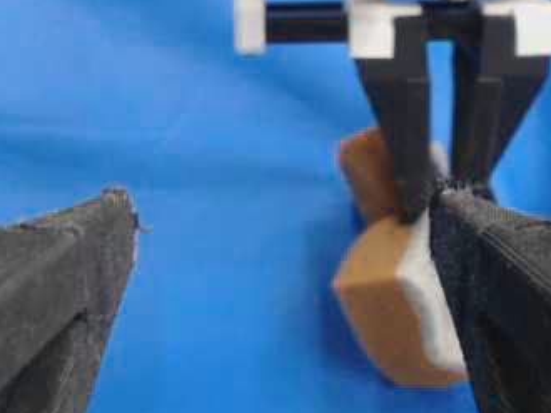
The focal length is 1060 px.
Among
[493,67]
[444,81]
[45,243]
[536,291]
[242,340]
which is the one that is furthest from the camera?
[444,81]

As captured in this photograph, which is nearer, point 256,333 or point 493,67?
point 493,67

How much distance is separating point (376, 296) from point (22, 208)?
16.4 cm

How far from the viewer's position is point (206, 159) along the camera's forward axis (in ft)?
1.462

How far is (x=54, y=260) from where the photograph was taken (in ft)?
0.428

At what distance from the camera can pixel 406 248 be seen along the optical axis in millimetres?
345

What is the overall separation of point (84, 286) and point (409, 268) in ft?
0.680

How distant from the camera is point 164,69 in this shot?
47.8 centimetres

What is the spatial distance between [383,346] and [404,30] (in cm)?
11.1

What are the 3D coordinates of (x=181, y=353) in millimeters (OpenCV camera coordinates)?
(-35, 54, 391)

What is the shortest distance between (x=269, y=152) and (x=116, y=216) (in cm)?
29.4

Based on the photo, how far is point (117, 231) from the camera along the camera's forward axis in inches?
6.13

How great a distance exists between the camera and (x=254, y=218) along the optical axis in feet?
1.400

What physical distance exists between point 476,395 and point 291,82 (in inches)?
13.50

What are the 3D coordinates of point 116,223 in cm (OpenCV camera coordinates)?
(-2.3, 0.2, 15.4)

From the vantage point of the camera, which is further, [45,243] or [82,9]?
[82,9]

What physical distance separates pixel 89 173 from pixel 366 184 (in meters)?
0.132

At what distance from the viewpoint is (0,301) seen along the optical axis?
0.378 ft

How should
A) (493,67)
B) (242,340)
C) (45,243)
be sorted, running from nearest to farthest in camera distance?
(45,243) < (493,67) < (242,340)

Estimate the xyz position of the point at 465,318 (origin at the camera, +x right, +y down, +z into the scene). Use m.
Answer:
(0.026, 0.015, 0.144)

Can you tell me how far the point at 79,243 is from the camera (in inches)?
5.45

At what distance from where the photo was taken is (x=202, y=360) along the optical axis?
388 millimetres

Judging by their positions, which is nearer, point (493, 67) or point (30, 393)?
point (30, 393)
